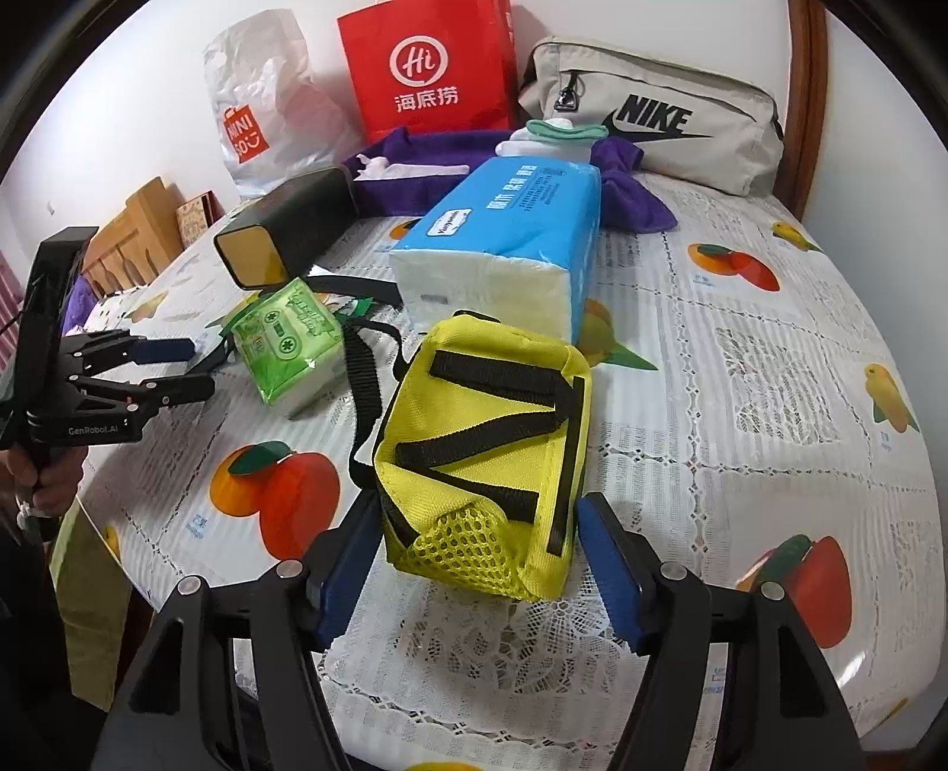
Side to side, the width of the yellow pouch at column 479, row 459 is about 0.07 meters.
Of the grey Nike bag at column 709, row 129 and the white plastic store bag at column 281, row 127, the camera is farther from the white plastic store bag.
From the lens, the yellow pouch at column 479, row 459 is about 0.13 meters away.
